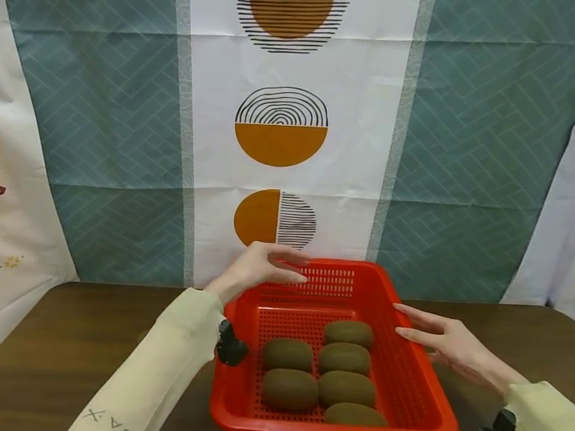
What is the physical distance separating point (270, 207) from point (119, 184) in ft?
0.891

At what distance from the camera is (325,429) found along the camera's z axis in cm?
40.3

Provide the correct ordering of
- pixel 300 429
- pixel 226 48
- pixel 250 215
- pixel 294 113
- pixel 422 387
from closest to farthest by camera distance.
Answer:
pixel 300 429, pixel 422 387, pixel 226 48, pixel 294 113, pixel 250 215

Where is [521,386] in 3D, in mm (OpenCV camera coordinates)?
(241, 198, 434)

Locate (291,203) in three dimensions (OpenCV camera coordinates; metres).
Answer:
(0.007, -0.024, 0.682)

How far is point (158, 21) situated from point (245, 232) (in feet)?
1.334

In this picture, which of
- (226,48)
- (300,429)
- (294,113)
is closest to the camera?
(300,429)

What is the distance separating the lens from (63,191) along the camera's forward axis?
24.63 inches

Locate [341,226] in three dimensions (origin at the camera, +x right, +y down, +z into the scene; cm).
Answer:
(9.7, 2.2, 70.8)

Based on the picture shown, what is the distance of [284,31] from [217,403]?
1.844 ft

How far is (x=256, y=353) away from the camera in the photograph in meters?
0.603

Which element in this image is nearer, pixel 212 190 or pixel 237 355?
pixel 237 355

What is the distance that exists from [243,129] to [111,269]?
1.362 ft

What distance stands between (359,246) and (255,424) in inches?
16.08

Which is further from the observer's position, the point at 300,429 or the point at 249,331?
the point at 249,331

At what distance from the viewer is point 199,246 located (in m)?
0.727

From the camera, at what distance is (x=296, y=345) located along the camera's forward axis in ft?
1.955

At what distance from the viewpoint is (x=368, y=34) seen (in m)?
0.572

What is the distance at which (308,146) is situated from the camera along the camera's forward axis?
643 mm

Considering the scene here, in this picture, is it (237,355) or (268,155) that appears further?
(268,155)

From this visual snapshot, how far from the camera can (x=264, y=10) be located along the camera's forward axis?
1.786 ft

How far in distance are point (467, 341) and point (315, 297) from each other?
26.8 centimetres

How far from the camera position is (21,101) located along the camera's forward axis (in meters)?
0.533
